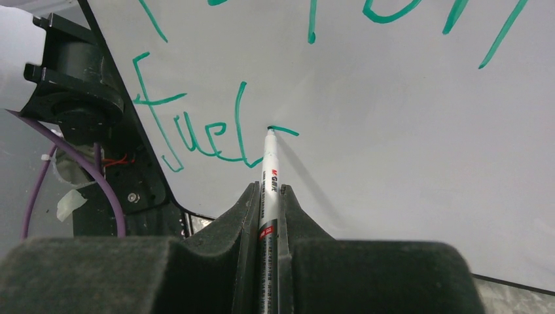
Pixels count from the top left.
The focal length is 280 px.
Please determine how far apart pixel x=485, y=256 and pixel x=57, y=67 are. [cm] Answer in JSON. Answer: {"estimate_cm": 37.5}
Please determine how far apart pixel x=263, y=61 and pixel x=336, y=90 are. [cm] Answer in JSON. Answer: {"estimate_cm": 4.3}
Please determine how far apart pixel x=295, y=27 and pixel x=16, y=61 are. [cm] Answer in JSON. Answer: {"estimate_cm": 20.1}
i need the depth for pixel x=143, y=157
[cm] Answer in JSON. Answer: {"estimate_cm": 33.8}
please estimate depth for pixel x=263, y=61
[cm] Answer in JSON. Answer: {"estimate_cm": 15.5}
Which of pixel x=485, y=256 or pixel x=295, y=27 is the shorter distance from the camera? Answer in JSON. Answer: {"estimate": "pixel x=295, y=27"}
